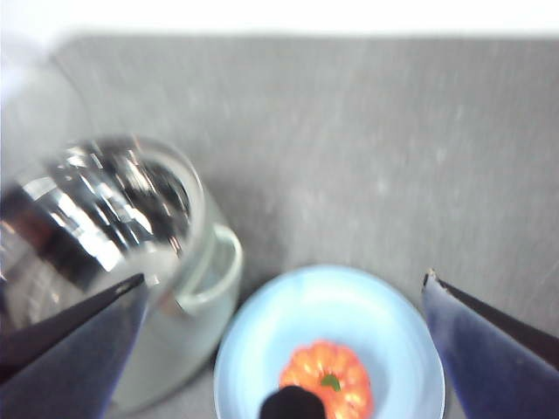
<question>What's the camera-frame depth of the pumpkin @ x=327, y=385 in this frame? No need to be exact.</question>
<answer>Approx. 0.30 m.</answer>
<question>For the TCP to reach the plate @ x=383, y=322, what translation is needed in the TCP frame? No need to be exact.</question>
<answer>0.09 m right, 0.17 m down, 0.20 m forward.</answer>
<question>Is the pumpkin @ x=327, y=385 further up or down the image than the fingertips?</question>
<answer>Down.</answer>
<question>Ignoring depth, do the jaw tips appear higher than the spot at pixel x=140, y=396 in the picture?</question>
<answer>Yes.</answer>
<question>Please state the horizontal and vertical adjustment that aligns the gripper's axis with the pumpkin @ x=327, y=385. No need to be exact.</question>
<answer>0.03 m right, 0.16 m down.</answer>
